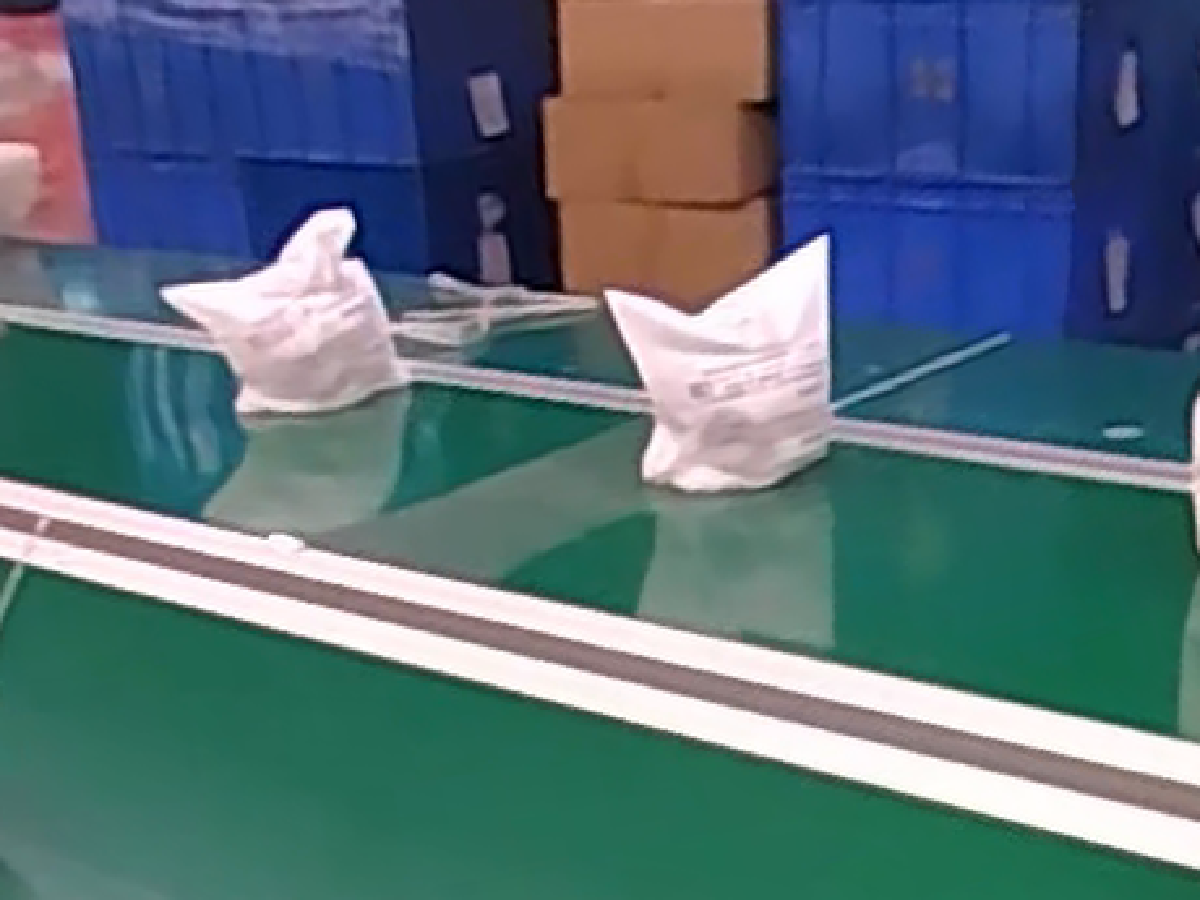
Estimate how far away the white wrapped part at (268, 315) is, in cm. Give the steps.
Endpoints: (170, 308), (355, 217)
Actual span ≈ 18.2 cm
Span in the image = √((355 − 170)² + (308 − 217)²) = 206 px
Focal length ≈ 1950 px
Depth = focal length × actual span ÷ span in the image = 1950 × 18.2 ÷ 206 = 172.3 cm
